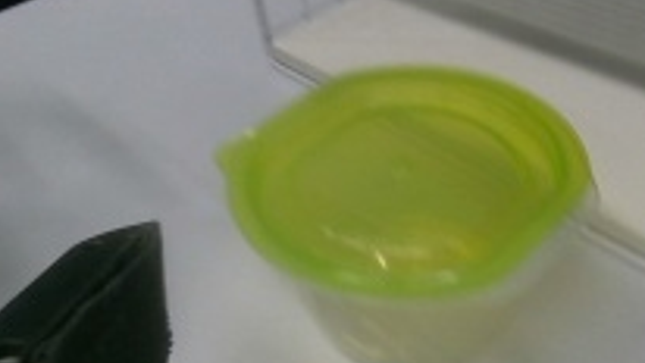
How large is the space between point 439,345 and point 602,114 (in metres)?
0.129

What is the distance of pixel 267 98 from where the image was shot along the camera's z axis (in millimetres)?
359

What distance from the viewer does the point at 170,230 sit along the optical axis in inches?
11.48

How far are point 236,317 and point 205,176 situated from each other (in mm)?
87

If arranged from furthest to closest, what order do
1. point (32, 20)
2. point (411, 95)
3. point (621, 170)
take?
point (32, 20), point (621, 170), point (411, 95)

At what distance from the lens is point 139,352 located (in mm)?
84

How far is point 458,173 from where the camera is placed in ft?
0.683

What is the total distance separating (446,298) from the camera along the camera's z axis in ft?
0.540

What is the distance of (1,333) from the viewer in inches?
2.67

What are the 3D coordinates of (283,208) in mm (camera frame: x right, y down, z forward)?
(-11, 8, 202)

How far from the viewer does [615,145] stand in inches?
10.60

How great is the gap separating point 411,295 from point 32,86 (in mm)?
316

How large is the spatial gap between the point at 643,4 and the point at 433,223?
0.744ft

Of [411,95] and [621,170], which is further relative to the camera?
[621,170]

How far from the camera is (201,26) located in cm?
43.3

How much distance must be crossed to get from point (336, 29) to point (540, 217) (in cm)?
21.9

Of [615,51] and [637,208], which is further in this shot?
[615,51]

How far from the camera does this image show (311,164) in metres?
0.219

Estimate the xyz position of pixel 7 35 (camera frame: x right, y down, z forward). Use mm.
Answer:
(-205, -94, 461)

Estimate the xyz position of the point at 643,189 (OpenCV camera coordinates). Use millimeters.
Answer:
(120, 3, 248)

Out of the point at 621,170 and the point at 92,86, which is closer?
the point at 621,170

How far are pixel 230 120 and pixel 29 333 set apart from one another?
0.285 m

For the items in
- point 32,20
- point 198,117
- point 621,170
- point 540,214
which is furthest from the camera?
point 32,20
